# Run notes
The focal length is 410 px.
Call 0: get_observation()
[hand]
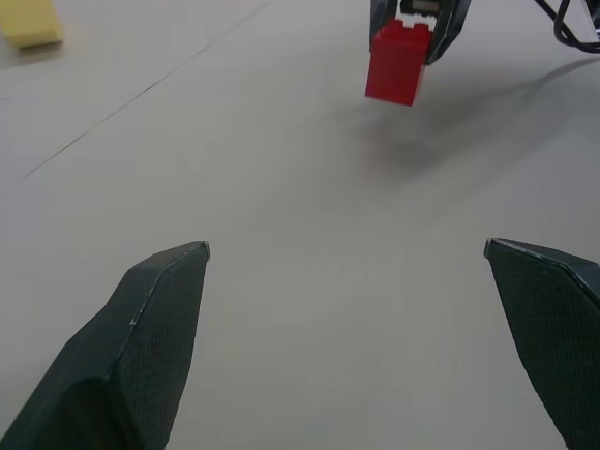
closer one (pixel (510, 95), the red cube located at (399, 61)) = red cube located at (399, 61)
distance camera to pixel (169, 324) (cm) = 7.3
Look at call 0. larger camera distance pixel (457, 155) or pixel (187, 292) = pixel (457, 155)
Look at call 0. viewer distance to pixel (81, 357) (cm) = 5.8
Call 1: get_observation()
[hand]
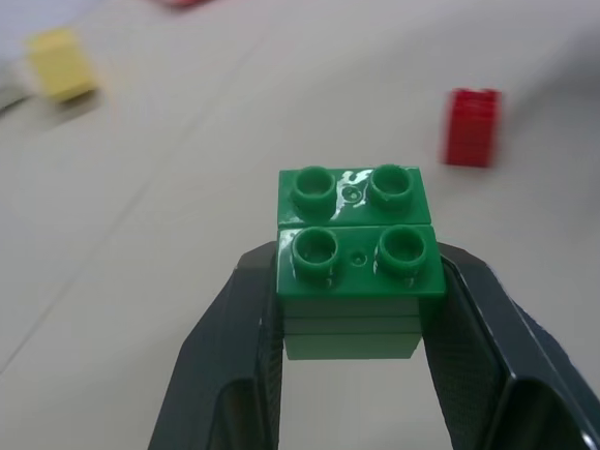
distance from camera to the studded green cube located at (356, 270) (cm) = 7.8
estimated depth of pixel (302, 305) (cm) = 7.9
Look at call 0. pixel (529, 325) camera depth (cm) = 8.3
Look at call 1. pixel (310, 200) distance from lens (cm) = 8.4
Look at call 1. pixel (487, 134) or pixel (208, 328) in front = pixel (208, 328)
